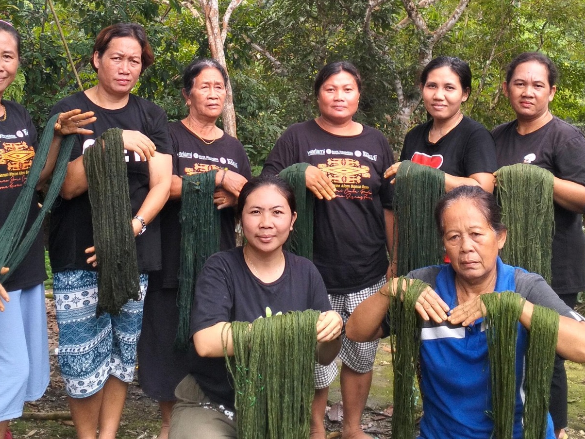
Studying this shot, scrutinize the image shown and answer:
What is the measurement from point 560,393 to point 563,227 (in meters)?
0.70

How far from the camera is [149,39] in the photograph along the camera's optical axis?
7146 millimetres

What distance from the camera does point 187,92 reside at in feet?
10.7

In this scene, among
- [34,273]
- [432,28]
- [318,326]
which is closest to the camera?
[318,326]

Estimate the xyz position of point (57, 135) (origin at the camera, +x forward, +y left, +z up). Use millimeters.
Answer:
(2836, 902, 322)

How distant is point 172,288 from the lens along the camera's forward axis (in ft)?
10.5

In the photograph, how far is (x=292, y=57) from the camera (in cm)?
794

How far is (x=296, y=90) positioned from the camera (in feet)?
26.3

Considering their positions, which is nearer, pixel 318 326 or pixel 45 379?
pixel 318 326

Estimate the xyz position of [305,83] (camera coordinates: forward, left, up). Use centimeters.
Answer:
(788, -14, 148)

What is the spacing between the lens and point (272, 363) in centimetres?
230

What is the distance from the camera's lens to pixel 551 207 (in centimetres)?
289

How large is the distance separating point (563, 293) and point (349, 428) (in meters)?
1.14

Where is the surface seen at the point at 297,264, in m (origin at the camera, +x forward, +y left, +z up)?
(2.60, -0.02, -0.16)

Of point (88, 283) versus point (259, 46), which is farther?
point (259, 46)

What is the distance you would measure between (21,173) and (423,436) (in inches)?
68.2

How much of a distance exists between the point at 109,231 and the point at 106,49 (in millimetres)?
738

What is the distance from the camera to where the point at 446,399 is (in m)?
2.26

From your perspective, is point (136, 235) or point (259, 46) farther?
point (259, 46)

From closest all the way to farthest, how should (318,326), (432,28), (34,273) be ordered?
(318,326)
(34,273)
(432,28)

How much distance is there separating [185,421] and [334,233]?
1.07 metres

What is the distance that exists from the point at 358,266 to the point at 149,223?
0.91 metres

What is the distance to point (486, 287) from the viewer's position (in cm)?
228
